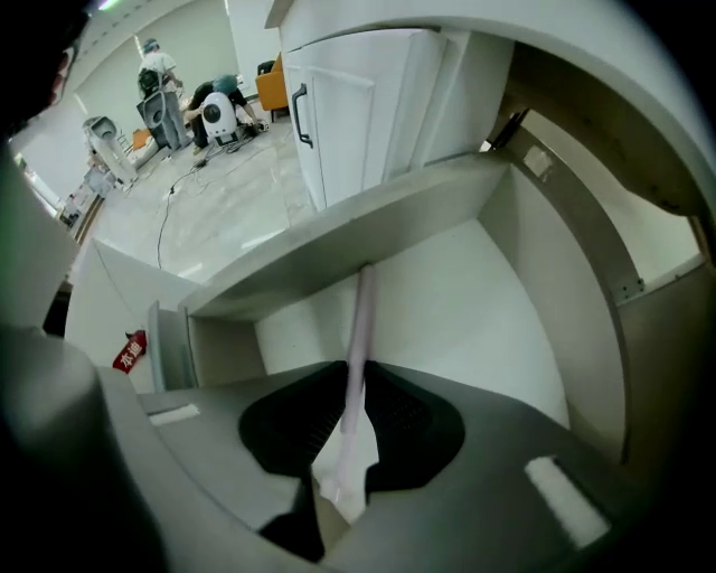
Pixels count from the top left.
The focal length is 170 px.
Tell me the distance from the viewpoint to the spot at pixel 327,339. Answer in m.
0.126 meters, roughly.
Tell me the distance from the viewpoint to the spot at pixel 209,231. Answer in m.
0.722 meters.
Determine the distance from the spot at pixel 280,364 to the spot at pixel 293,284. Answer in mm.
Approximately 73 millimeters.
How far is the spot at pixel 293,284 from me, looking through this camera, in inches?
Roughly 4.2 inches.
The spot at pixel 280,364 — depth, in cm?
That's 12.7 centimeters.
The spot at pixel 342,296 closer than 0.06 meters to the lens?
no
